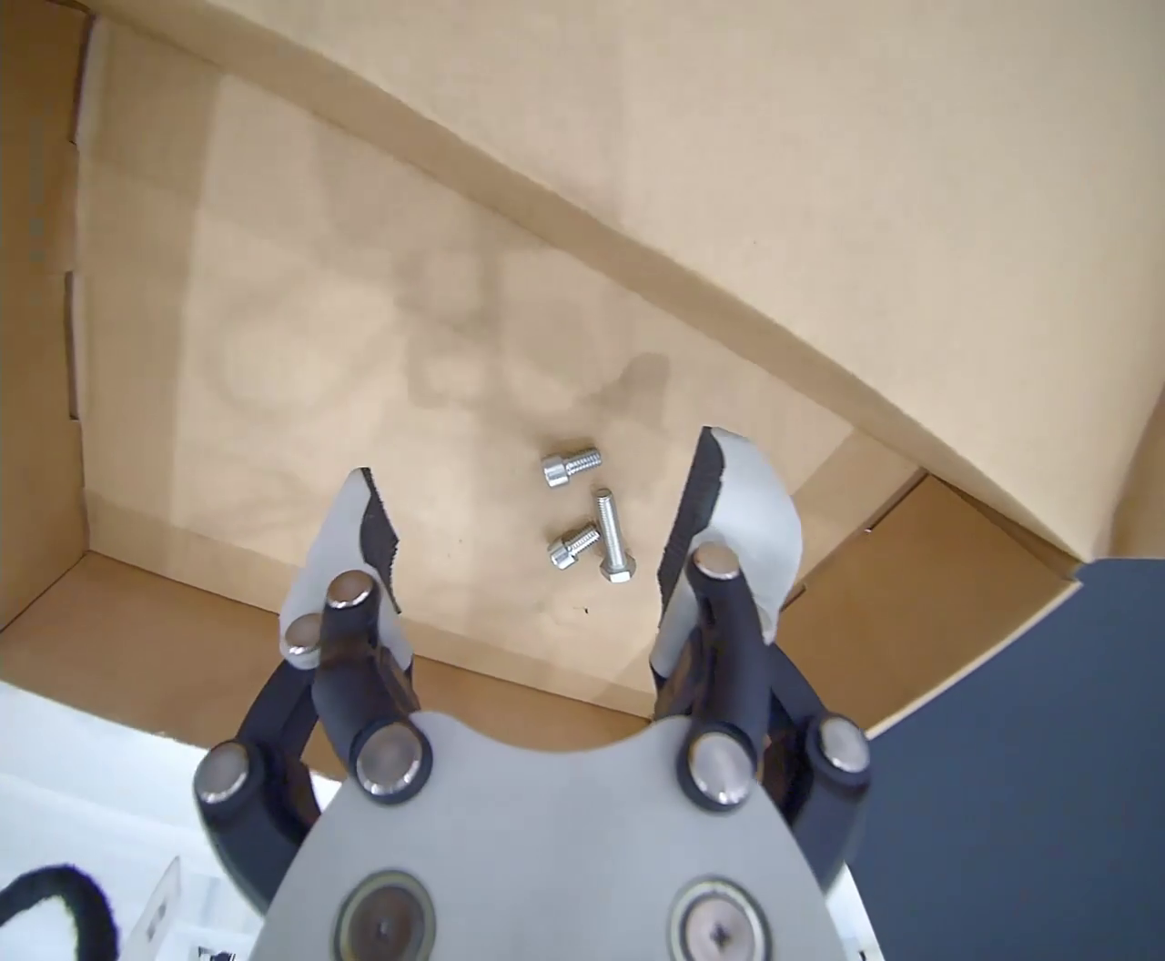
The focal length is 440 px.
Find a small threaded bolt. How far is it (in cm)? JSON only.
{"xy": [556, 469], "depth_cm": 16.3}
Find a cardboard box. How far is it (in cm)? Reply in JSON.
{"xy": [280, 308], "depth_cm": 13.8}
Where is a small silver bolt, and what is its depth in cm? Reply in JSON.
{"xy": [616, 565], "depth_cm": 18.4}
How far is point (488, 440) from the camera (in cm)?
16.4
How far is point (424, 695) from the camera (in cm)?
21.3
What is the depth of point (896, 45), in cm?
7.2
